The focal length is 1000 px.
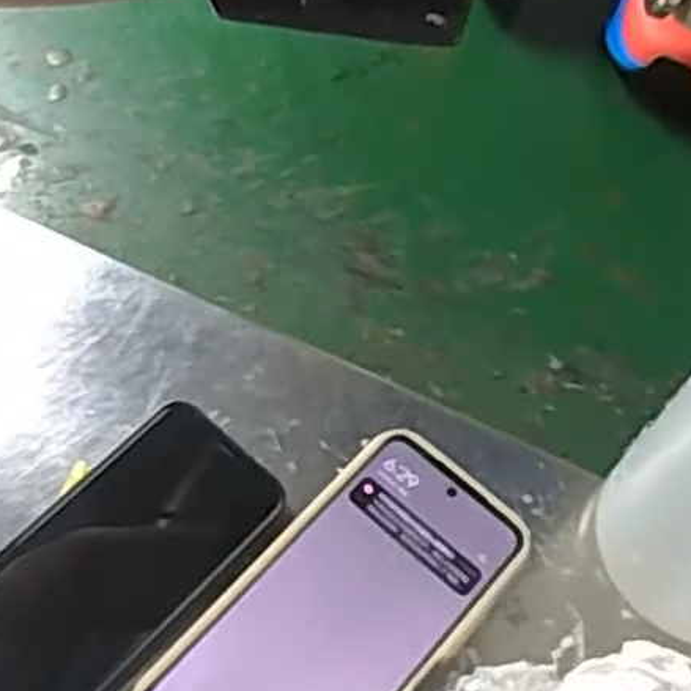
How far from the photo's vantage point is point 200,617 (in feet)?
1.343

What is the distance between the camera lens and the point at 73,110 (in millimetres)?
590

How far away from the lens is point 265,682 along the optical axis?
402 millimetres

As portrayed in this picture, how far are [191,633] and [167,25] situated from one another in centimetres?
39.4

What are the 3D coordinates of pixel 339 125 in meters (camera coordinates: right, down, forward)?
(-0.004, -0.132, 0.602)

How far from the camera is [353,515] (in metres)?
0.439

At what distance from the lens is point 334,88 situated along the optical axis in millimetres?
617

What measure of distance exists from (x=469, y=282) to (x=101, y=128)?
0.767ft

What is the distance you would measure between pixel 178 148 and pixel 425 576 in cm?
29.5

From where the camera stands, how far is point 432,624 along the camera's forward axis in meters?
0.420

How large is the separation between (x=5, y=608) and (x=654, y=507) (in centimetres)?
26.1

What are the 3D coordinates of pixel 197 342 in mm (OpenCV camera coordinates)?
(-72, -2, 487)

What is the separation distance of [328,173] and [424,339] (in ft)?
0.387

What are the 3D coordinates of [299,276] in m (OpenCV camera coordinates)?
(-0.025, -0.038, 0.546)

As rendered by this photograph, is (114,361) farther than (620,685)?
Yes

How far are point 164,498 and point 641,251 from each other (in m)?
0.311

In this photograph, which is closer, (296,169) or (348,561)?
(348,561)

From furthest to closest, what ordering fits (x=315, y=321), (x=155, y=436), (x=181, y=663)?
(x=315, y=321) → (x=155, y=436) → (x=181, y=663)

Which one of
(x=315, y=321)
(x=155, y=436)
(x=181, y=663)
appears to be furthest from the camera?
(x=315, y=321)

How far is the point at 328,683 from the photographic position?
404 mm

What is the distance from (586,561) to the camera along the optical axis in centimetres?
45.7

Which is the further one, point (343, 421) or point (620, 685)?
point (343, 421)

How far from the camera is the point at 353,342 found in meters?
0.532
